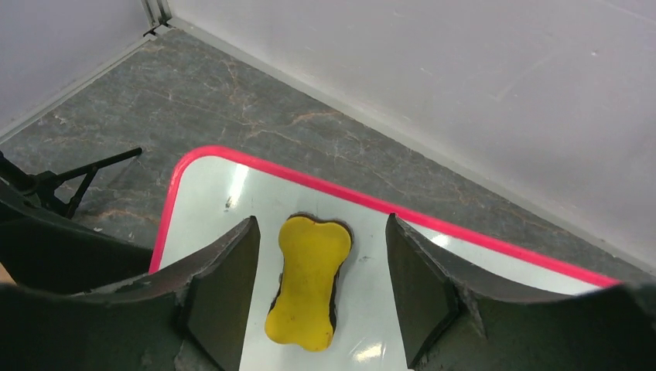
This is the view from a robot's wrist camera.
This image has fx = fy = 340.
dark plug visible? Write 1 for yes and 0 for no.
0
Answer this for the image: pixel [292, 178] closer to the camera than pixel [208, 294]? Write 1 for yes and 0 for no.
0
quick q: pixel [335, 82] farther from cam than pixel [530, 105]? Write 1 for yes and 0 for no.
1
